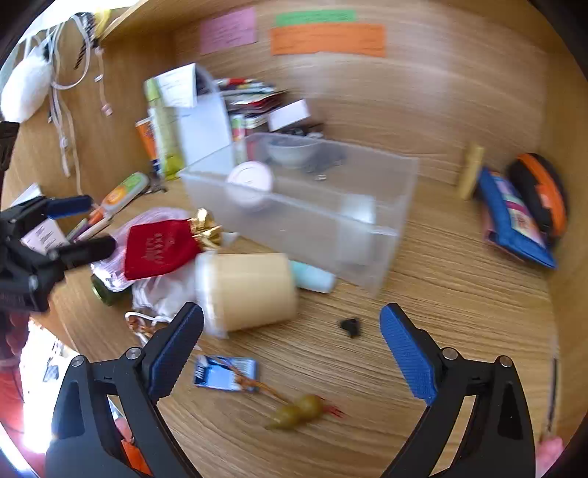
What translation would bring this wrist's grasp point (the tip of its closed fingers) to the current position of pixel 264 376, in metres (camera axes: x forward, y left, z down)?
(0.020, 0.021, 0.063)

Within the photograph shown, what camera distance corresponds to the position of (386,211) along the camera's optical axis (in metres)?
0.285

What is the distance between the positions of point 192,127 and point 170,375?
42.1cm

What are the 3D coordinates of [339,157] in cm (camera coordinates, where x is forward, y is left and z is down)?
(29.3, -6.8, -11.9)

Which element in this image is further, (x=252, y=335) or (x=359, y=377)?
(x=252, y=335)

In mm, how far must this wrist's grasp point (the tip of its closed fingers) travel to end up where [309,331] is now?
60

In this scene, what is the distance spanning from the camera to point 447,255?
22.2cm

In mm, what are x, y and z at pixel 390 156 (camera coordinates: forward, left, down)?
(250, -126, -109)

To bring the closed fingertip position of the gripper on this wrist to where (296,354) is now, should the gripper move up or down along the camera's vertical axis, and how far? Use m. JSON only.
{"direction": "down", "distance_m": 0.049}

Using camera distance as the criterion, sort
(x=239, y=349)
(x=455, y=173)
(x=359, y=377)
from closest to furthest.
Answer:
(x=359, y=377) < (x=239, y=349) < (x=455, y=173)

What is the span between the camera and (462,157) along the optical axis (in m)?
0.300

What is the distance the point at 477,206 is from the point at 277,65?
447mm

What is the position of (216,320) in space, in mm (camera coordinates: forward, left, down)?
(134, 47, 49)

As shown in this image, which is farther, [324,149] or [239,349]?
[324,149]

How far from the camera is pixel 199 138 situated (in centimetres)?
36.8

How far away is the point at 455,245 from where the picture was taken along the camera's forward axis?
0.232 meters

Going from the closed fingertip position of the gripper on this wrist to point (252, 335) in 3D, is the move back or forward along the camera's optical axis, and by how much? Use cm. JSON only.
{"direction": "forward", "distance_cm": 4.7}

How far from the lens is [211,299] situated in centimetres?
13.4

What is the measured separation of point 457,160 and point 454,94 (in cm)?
12.3

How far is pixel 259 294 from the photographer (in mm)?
145

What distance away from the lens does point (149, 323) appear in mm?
159

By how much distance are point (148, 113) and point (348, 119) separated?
430 mm

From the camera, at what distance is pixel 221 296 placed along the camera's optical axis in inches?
5.34

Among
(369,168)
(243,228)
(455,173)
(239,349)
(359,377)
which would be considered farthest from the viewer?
(455,173)

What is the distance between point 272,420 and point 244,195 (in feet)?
0.624

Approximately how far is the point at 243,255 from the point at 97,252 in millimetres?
104
